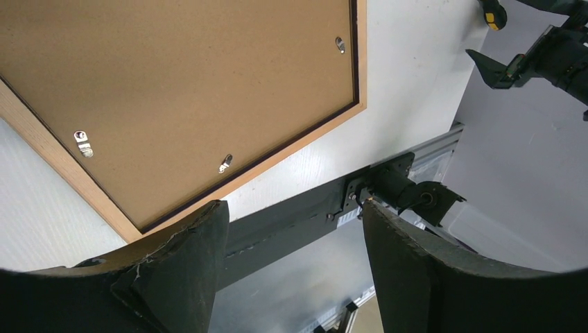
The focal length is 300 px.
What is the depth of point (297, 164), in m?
0.42
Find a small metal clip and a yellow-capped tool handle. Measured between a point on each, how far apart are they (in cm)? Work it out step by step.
Small metal clip: at (80, 137), depth ≈ 23.4 cm
Yellow-capped tool handle: at (495, 13), depth ≈ 51.0 cm
Gap across the image ≈ 57.5 cm
Depth gap = 51.0 - 23.4 = 27.6 cm
Distance = √(gap across the image² + depth gap²) = √(57.5² + 27.6²) = 63.8 cm
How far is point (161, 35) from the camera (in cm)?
23.4
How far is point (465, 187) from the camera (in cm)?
81.2
